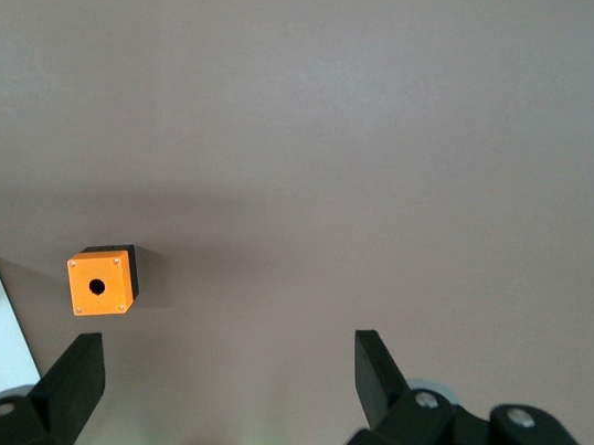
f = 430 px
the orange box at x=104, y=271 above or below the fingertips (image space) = above
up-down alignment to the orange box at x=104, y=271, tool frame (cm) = 10.4 down
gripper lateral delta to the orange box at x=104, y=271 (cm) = 18.8 to the left
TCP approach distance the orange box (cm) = 39.2
